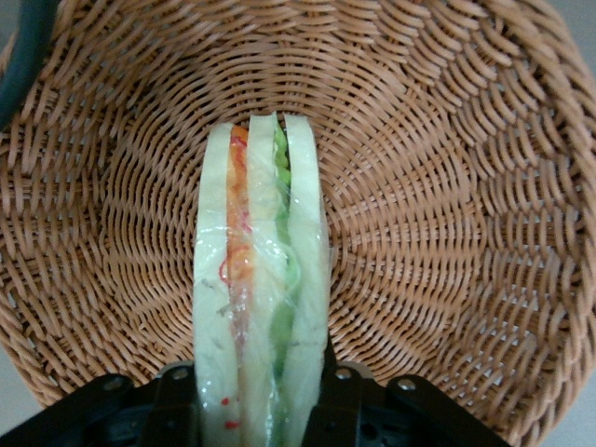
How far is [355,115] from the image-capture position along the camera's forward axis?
0.188m

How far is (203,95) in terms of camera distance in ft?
0.640

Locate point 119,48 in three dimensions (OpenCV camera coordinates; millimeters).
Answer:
(-86, -86, 171)

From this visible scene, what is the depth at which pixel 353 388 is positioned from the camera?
109 millimetres

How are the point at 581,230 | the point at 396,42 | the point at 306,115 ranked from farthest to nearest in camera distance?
the point at 306,115
the point at 396,42
the point at 581,230

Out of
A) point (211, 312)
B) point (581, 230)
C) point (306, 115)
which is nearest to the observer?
point (211, 312)

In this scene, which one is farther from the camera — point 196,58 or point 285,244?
point 196,58

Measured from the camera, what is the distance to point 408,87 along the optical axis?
18.2cm

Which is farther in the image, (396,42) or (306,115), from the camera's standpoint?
(306,115)

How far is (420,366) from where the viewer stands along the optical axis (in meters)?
0.206

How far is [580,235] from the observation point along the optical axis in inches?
5.88

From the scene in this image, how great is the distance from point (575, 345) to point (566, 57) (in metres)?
0.116

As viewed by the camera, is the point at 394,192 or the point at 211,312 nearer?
the point at 211,312

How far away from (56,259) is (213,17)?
15.2 cm

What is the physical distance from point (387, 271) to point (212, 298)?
0.109m

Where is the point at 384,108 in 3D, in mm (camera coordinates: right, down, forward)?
(43, -62, 186)

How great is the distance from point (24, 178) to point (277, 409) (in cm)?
16.6

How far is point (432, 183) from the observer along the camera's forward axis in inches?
7.43

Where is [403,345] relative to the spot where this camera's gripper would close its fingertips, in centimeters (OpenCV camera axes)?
(7.1, 1.5, 4.3)

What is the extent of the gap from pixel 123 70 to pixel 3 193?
0.273 ft

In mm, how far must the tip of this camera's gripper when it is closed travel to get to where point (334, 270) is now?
60

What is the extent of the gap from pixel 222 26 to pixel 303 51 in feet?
0.137

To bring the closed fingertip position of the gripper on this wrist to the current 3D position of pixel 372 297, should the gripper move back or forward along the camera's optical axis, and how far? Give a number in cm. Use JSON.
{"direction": "forward", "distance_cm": 4.0}

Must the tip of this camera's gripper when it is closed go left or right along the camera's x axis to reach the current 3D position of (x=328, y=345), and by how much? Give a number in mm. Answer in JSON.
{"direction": "right", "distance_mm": 22}

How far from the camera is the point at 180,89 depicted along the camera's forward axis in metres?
0.194

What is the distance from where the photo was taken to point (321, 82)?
186 millimetres

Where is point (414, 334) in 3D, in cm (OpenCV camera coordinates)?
(6.5, 6.1, 20.6)
